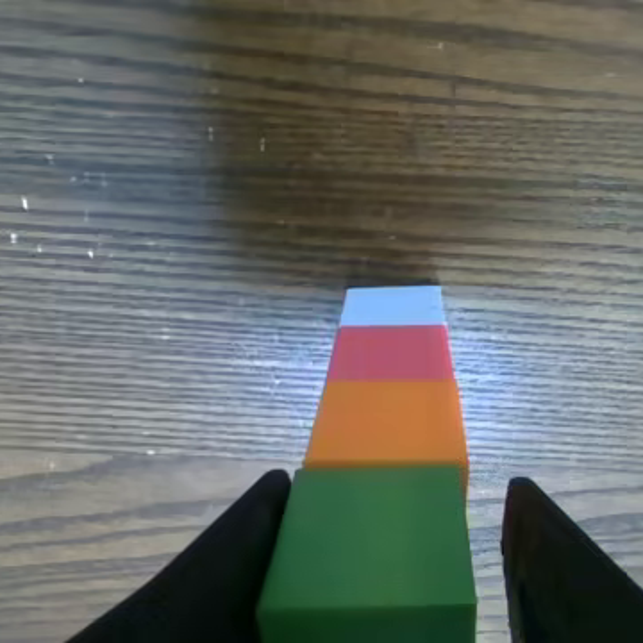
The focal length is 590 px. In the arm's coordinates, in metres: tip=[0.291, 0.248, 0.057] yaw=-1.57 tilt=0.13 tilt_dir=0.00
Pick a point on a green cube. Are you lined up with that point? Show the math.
Green cube: at (368, 581)
Spot straight below the gripper: (400, 343)
Offset right in the image: about -0.004 m
Offset up in the image: about 0.010 m (measured in the arm's xy plane; from this camera angle, the point appears below the landing spot)
Image right, in the arm's axes = (cos(yaw), sin(yaw)) = (cos(-1.57), sin(-1.57)) = (0.001, -1.000)
Image up, in the arm's axes = (-sin(yaw), cos(yaw)) = (1.000, 0.001)
Move = offset right * image right + offset up * image up = -0.004 * (0.001, -1.000) + 0.010 * (1.000, 0.001) = (0.010, 0.004) m
Target = tip + move = (0.291, 0.248) + (0.010, 0.004) = (0.301, 0.252) m
Length of the move = sqrt(0.010^2 + 0.004^2) = 0.011 m
Lined up (within 0.02 m)? 0.011 < 0.02, so yes
